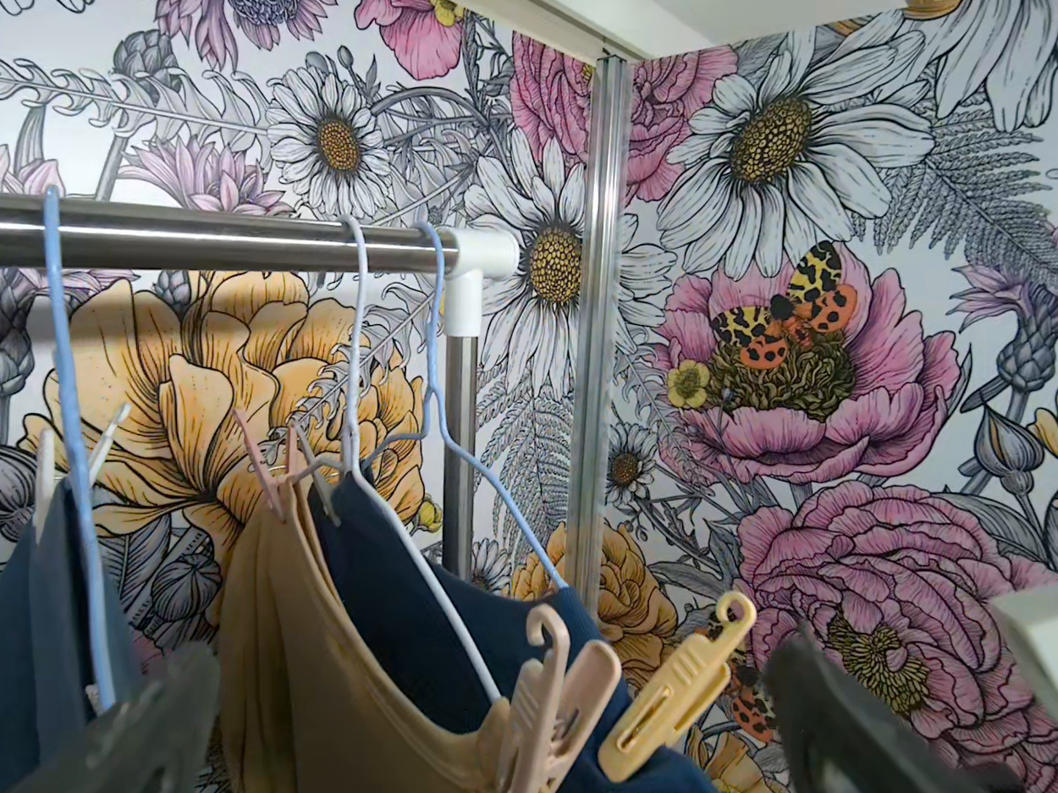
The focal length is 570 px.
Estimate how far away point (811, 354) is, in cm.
63.7
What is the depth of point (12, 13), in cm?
34.2
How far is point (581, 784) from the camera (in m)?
0.203
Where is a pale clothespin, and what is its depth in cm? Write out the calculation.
Position in the image: (685, 685)
Edges: (606, 774), (754, 607)
Size in the image = √((754 − 606)² + (774 − 607)²) = 223 px
Physical size ≈ 7.7 cm
Depth = focal length × physical size / size in the image = 570 × 7.7 / 223 = 19.7 cm
